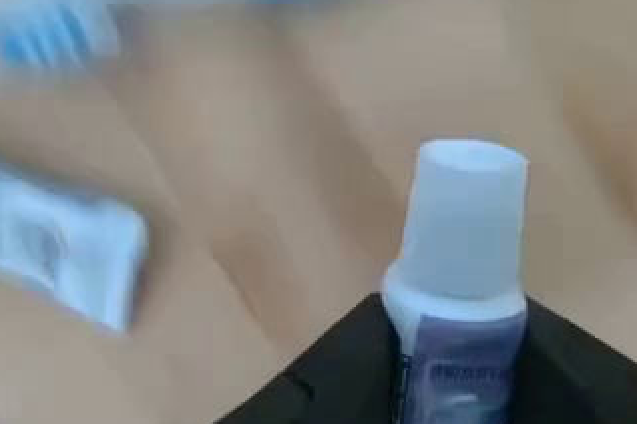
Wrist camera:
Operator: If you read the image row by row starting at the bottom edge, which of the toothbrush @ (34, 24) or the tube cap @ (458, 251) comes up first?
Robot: the tube cap
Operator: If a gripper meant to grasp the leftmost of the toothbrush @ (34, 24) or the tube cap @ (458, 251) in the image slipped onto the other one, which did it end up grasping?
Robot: the tube cap
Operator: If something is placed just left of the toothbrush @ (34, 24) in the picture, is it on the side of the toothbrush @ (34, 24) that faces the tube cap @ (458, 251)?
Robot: no
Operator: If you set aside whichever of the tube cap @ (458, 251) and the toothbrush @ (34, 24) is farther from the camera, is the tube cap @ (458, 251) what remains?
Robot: yes
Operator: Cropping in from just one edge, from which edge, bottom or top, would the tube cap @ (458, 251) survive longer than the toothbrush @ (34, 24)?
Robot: top
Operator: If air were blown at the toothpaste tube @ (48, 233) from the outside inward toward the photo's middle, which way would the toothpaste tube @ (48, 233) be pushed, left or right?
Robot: right
